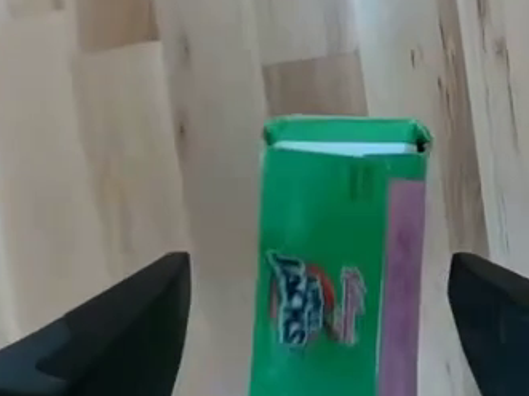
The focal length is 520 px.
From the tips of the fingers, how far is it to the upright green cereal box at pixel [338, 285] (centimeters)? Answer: 0.3 centimeters
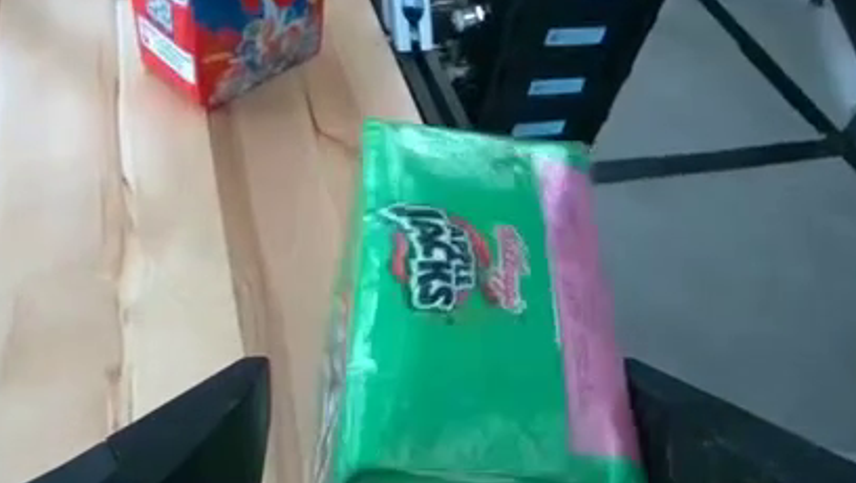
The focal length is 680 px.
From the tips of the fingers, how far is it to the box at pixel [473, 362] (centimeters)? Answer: 1.9 centimeters
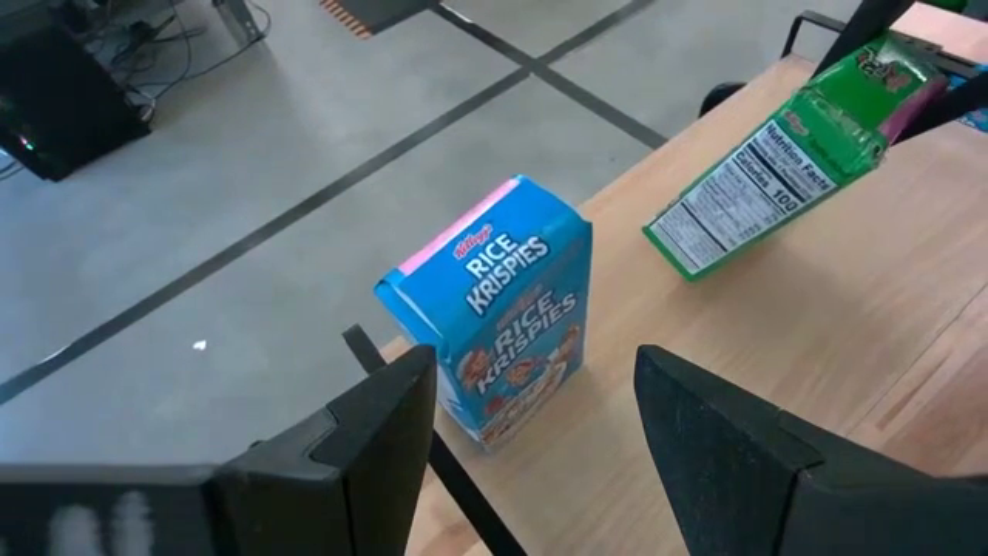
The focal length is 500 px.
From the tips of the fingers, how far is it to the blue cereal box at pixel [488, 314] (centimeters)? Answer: 5.8 centimeters
